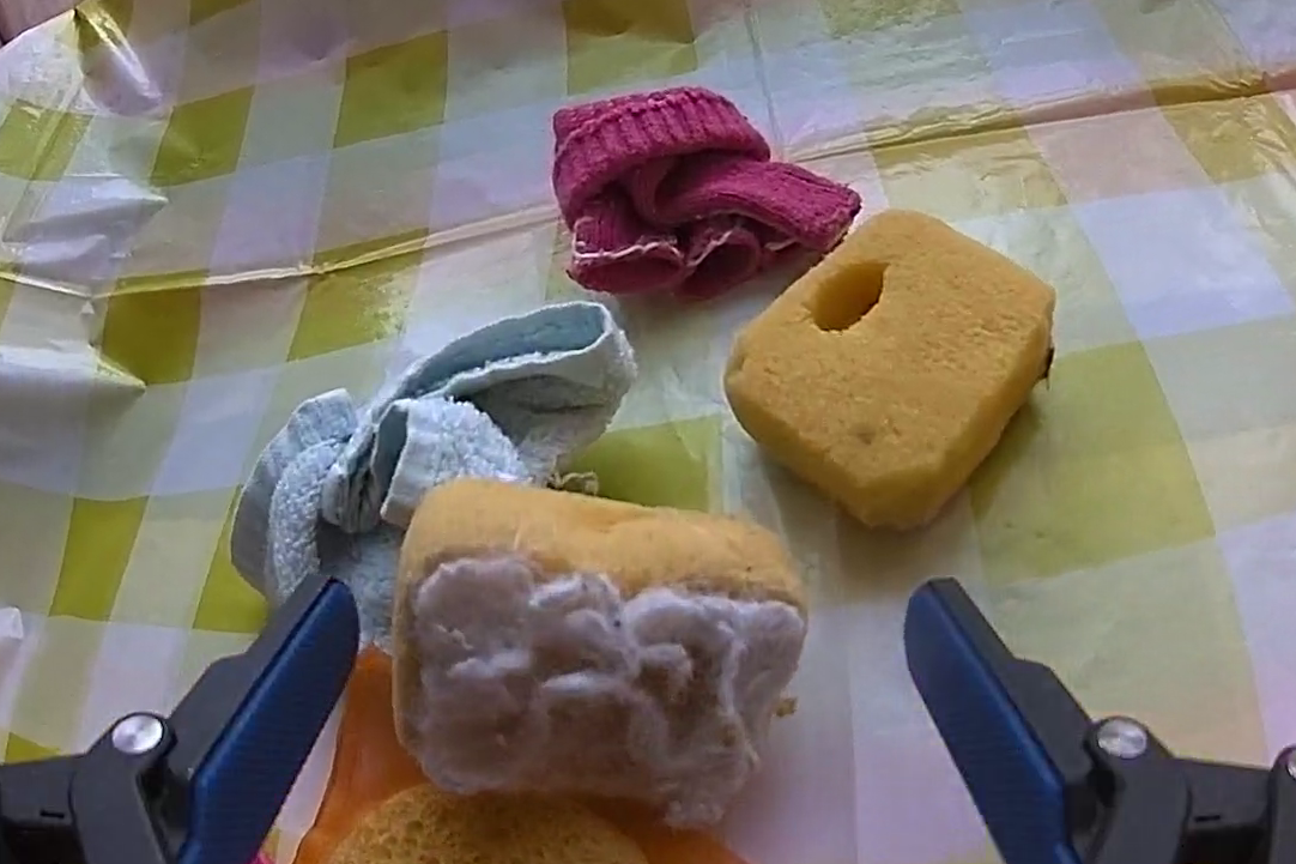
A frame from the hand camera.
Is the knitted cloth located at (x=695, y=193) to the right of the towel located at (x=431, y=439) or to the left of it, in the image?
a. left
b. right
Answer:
b
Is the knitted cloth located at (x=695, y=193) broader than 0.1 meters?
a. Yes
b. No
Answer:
b
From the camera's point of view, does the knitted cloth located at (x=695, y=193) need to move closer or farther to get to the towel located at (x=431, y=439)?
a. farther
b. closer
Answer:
b
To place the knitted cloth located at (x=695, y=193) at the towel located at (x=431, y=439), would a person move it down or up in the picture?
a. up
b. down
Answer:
b
